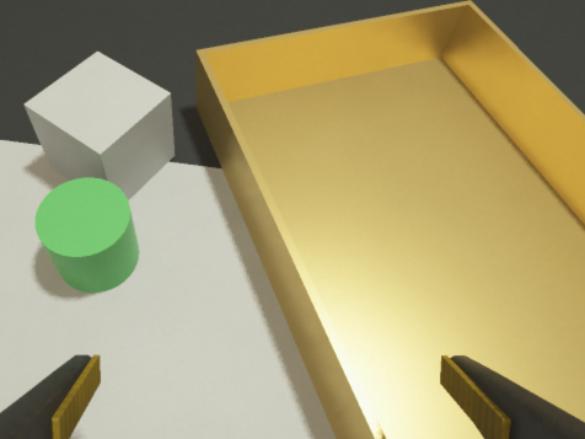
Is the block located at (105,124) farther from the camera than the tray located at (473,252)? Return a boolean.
false
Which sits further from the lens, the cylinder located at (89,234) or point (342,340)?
point (342,340)
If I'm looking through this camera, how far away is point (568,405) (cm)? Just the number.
22.9
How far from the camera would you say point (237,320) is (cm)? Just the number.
22.4
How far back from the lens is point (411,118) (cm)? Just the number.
30.8
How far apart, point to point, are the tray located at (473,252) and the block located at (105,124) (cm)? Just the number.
19.7
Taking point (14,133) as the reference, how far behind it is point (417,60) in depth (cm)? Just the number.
7.9
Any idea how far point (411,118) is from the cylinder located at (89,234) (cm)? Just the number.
20.9
